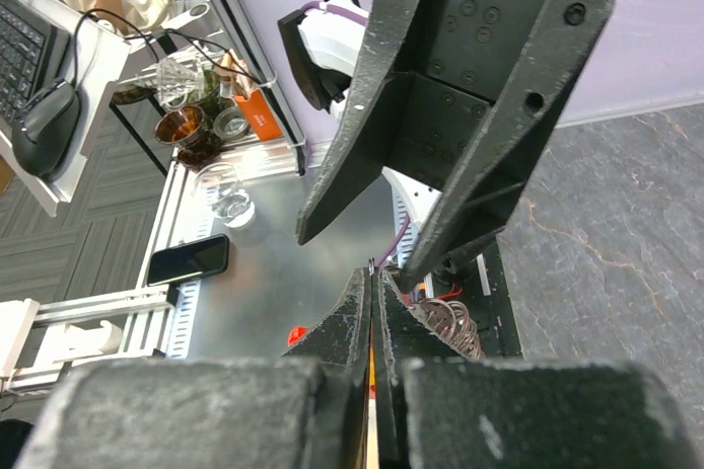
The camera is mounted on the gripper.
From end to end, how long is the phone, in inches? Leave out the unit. 5.9
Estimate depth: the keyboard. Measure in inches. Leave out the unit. 19.7
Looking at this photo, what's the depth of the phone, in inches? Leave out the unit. 29.6
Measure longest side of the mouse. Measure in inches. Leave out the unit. 3.9
